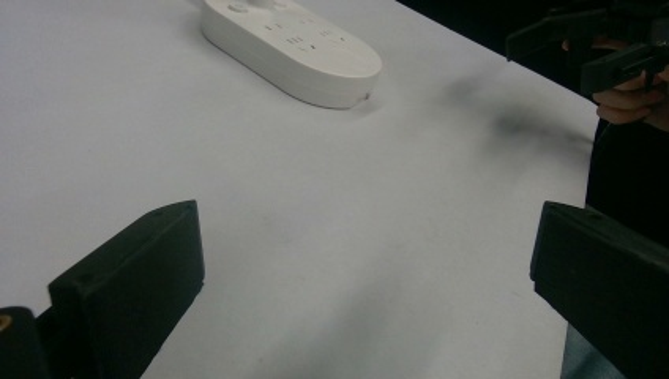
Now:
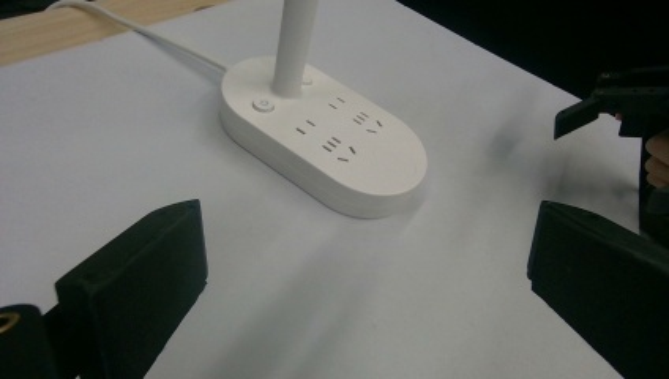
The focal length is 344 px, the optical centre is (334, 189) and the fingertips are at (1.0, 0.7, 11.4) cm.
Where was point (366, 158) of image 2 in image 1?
[326, 53]
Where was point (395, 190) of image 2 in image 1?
[351, 74]
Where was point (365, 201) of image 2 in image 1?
[322, 81]
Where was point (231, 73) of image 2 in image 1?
out of view
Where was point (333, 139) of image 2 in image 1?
[297, 38]
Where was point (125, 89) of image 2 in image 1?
out of view
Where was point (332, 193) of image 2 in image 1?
[291, 75]
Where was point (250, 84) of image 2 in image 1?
out of view
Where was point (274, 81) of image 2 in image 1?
out of view
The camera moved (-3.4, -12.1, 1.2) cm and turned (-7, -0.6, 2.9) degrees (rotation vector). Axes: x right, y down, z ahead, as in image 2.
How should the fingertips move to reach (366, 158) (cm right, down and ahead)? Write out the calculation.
Same point in image 1: (326, 53)
Lens distortion: small
Corrected for the turn = (326, 53) rotated by (7, 0.6, -2.9) degrees = (321, 2)
Disparity in y = 2 - 158 = -156 px
Pixels from centre = 2 - 189 = -187 px
Depth = (focal length * move down - pixels from centre * move ahead) / disparity = (344 * (-12.1) - (-187) * 1.2) / (-156) = (-4162.4 - (-224.4)) / (-156) = -3938 / (-156) = 25.2 cm
Right of the camera = (x - centre x) * depth / focal length = (366 - 334) * 25.2 / 344 = 2.3 cm
Down from the camera = (y - centre y) * depth / focal length = (158 - 189) * 25.2 / 344 = -2.3 cm
Offset = (right, down, depth) - fingertips = (2.3, -2.3, 25.2) - (1.0, 0.7, 11.4) = (1.3, -3.0, 13.8) cm
Between the fingers? no
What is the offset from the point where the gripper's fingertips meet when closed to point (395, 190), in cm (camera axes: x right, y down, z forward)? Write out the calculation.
Same point in image 1: (351, 74)
Lens distortion: small
Corrected for the turn = (351, 74) rotated by (7, 0.6, -2.9) degrees = (348, 24)
Disparity in y = 24 - 190 = -166 px
Pixels from centre = 24 - 189 = -165 px
Depth = (focal length * move down - pixels from centre * move ahead) / disparity = (344 * (-12.1) - (-165) * 1.2) / (-166) = (-4162.4 - (-198)) / (-166) = -3964.4 / (-166) = 23.9 cm
Right of the camera = (x - centre x) * depth / focal length = (395 - 334) * 23.9 / 344 = 4.2 cm
Down from the camera = (y - centre y) * depth / focal length = (190 - 189) * 23.9 / 344 = 0.1 cm
Offset = (right, down, depth) - fingertips = (4.2, 0.1, 23.9) - (1.0, 0.7, 11.4) = (3.2, -0.6, 12.5) cm
Between the fingers? no
